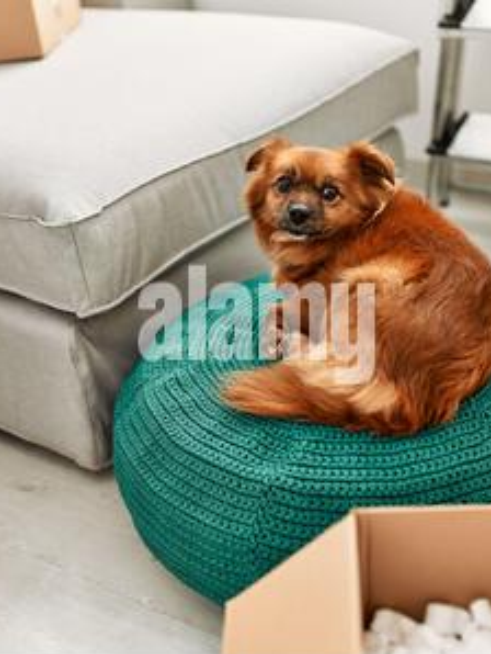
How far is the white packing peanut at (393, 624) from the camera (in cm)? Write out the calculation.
Edge pixels: (369, 627), (417, 627)
Real span ≈ 5.4 cm
Span in the image = 417 − 369 = 48 px
Focal length ≈ 910 px
Distance = focal length × real span ÷ span in the image = 910 × 5.4 ÷ 48 = 102.4 cm
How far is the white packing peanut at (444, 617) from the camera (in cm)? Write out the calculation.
Edge pixels: (425, 619), (469, 619)
Real span ≈ 4.9 cm
Span in the image = 469 − 425 = 44 px
Distance = focal length × real span ÷ span in the image = 910 × 4.9 ÷ 44 = 101.3 cm
